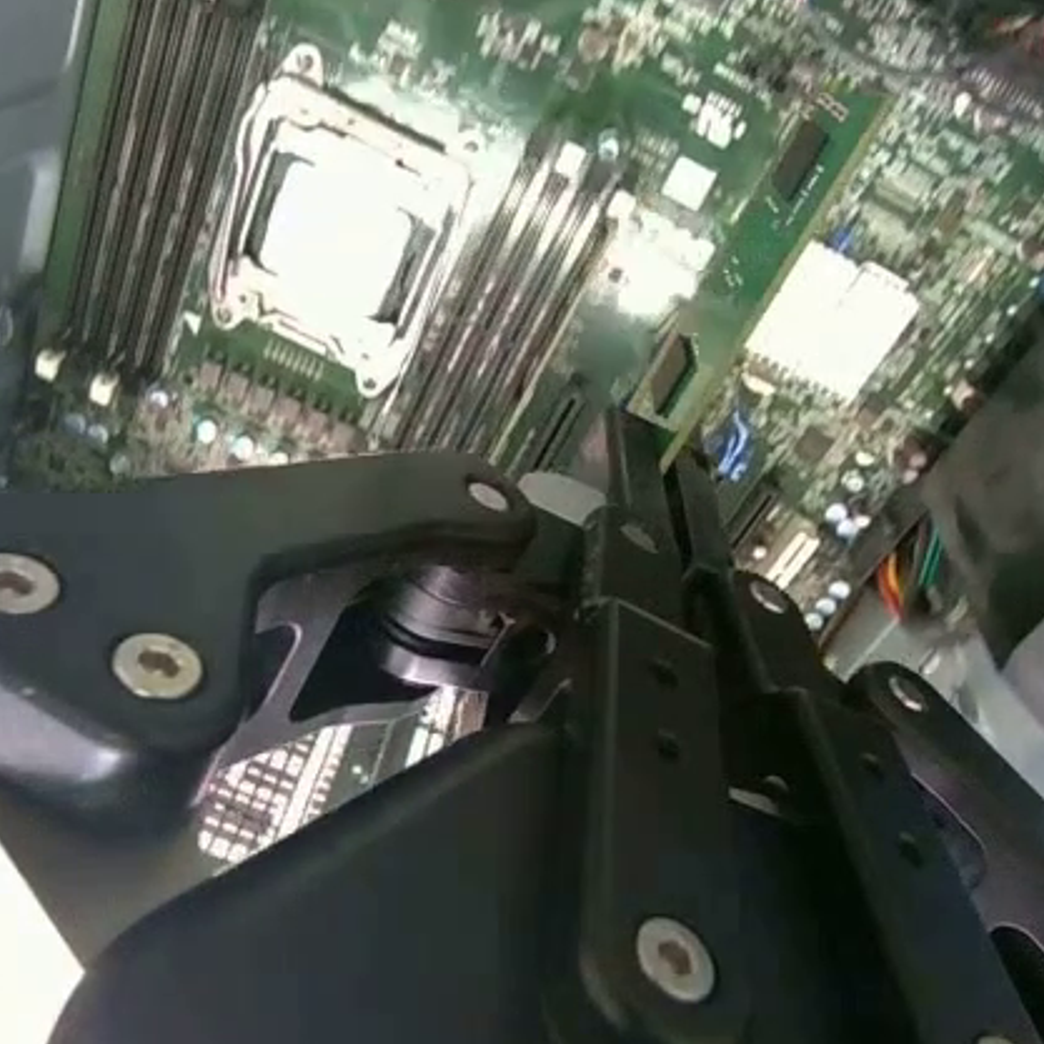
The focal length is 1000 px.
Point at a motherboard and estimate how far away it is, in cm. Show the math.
Position in the image: (409, 189)
Endpoints: (71, 147), (1014, 319)
Size in pixels = √((1014 − 71)² + (319 − 147)²) = 959 px
Real size ≈ 31.9 cm
Distance from the camera = focal length × real size ÷ size in pixels = 1000 × 31.9 ÷ 959 = 33.3 cm
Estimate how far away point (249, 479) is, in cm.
9.8
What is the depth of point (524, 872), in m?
0.075
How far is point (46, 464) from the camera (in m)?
0.397
